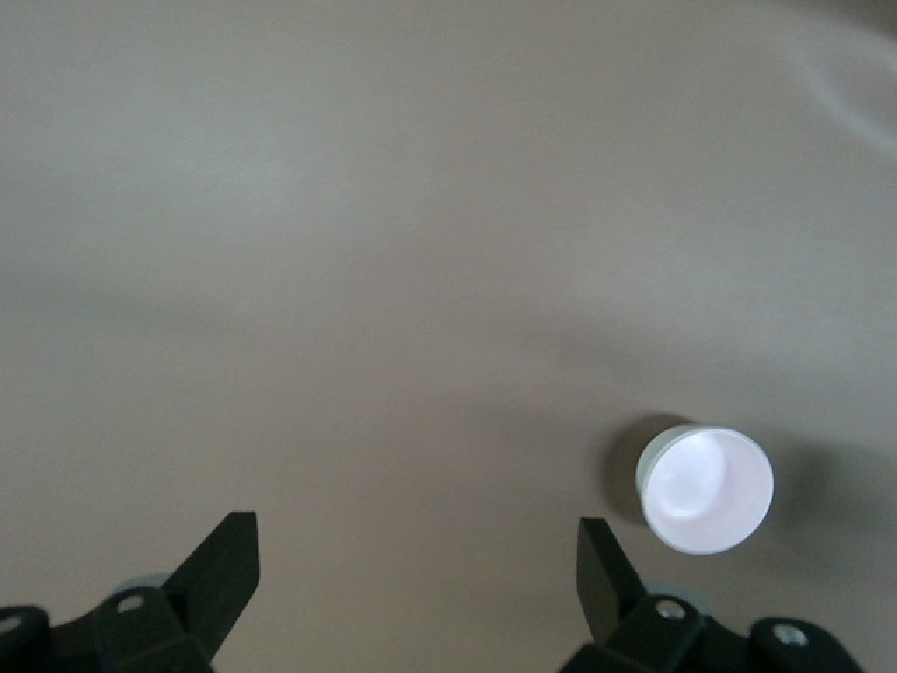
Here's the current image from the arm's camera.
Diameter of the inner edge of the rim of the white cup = 112 mm
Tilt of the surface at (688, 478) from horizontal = 5 deg
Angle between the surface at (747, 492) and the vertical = 49 deg
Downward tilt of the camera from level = 82 deg
